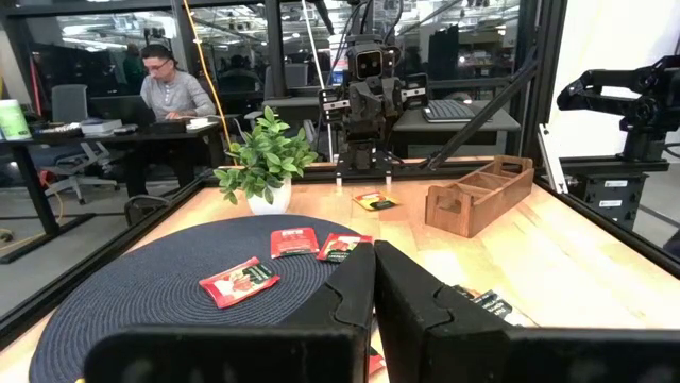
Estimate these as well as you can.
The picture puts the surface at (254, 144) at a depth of fifty-five centimetres.
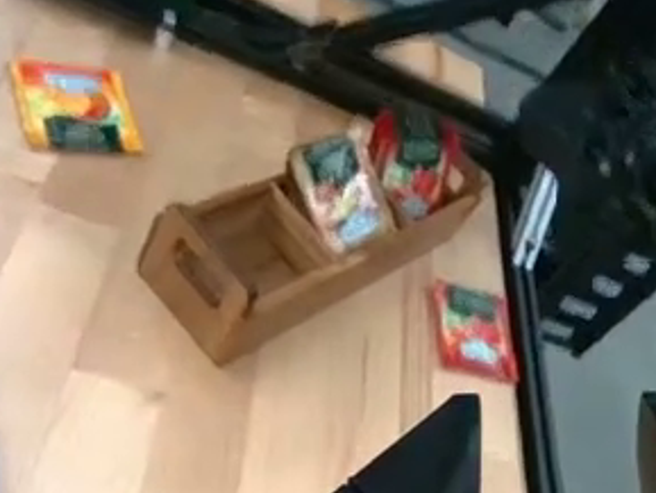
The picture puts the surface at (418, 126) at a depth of fifty-four centimetres.
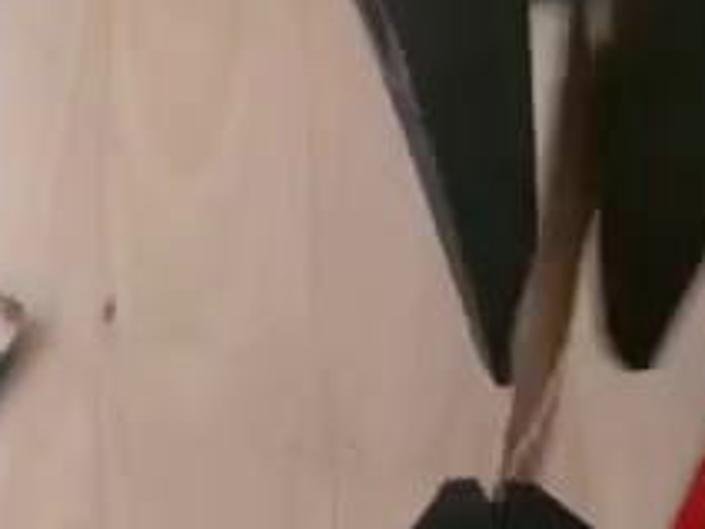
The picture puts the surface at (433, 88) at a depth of eleven centimetres.
